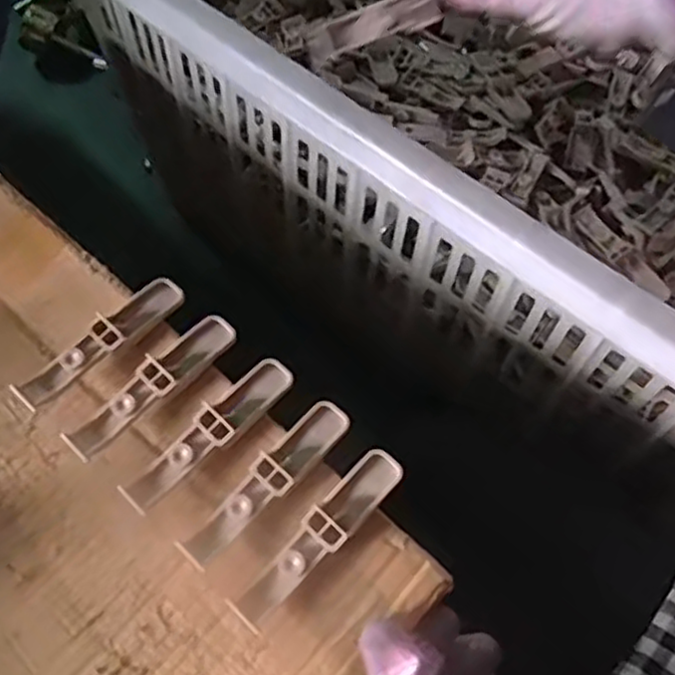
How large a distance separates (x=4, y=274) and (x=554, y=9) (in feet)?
1.079

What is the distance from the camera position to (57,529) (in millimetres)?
358

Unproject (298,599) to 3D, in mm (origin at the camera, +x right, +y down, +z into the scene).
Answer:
(-18, 120, 332)

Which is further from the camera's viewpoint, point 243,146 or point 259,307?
point 259,307

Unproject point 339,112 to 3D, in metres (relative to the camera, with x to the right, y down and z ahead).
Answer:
(0.002, -0.135, 0.429)

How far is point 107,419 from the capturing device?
1.188 feet

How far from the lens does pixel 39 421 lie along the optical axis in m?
0.384

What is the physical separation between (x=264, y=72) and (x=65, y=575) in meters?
0.306

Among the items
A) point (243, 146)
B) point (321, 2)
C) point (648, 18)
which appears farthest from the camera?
point (321, 2)

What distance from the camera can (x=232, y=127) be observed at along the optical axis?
0.571m

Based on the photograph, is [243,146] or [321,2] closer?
[243,146]

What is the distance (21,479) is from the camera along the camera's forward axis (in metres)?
0.370

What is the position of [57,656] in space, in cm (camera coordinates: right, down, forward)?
(-12.7, 14.5, 33.1)

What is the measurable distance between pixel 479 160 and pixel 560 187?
0.075 metres

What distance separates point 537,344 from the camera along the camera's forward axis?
50.1 centimetres

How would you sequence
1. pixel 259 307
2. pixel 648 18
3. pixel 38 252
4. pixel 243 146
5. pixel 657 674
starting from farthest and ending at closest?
pixel 259 307 → pixel 243 146 → pixel 38 252 → pixel 657 674 → pixel 648 18

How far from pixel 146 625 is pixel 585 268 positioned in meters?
0.282

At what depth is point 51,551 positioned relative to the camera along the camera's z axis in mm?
354

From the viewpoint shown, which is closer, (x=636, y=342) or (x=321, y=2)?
(x=636, y=342)

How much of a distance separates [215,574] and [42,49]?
0.863 metres

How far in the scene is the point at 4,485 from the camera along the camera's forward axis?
0.369 meters

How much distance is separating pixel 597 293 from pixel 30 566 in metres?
0.315

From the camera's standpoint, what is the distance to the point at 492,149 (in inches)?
23.81
